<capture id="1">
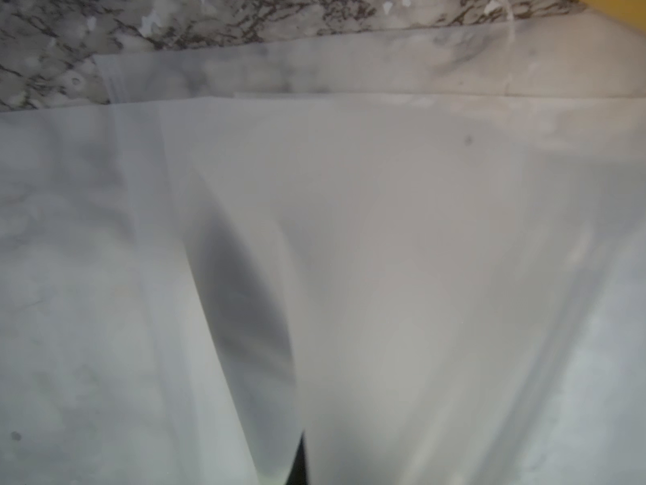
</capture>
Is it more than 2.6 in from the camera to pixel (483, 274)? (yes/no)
yes
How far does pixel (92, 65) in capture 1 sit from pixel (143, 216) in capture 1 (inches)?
3.0 in
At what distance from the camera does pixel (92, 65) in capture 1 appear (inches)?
5.7 in
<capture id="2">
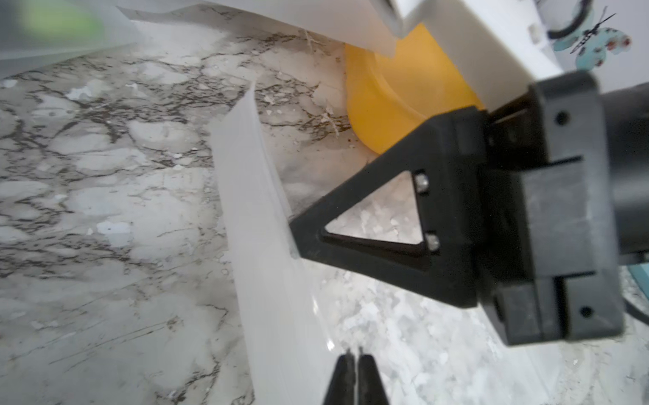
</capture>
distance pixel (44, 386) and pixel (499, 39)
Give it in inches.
9.1 in
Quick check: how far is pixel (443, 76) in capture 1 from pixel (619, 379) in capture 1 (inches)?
7.9 in
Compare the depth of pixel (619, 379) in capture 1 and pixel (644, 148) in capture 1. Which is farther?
pixel (619, 379) in capture 1
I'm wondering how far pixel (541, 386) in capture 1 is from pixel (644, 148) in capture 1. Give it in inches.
5.4 in
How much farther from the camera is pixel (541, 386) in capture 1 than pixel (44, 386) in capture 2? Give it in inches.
0.9 in
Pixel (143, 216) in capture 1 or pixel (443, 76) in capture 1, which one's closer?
pixel (443, 76) in capture 1
